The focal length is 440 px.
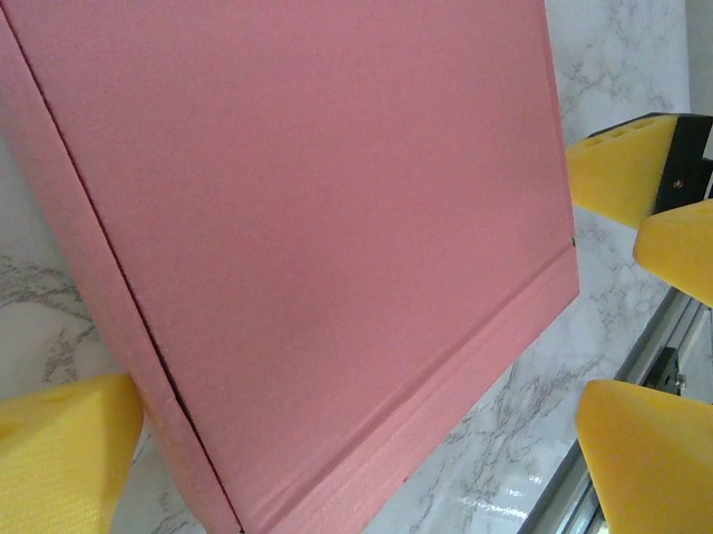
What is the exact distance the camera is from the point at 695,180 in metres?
0.211

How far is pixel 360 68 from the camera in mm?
110

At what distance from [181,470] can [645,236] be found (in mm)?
140

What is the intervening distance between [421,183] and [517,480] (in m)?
0.201

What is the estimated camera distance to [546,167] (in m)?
0.171

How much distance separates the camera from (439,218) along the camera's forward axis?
13.4cm

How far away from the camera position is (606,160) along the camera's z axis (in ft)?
0.692

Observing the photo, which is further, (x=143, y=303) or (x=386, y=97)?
(x=386, y=97)

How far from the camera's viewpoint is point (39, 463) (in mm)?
67

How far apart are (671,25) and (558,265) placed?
0.408m

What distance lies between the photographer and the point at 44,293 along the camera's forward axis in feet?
0.318

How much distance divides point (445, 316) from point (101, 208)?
9.9 centimetres

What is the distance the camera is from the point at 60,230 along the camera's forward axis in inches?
3.25

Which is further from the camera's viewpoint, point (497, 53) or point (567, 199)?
point (567, 199)

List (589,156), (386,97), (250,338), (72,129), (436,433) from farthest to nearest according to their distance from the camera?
(589,156), (436,433), (386,97), (250,338), (72,129)

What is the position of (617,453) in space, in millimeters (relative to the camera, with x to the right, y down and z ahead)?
(49, 35, 81)

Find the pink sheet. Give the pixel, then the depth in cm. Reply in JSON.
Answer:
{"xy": [323, 223], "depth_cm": 10.6}

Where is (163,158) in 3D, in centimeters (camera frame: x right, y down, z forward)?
(-3.6, -2.0, 8.0)
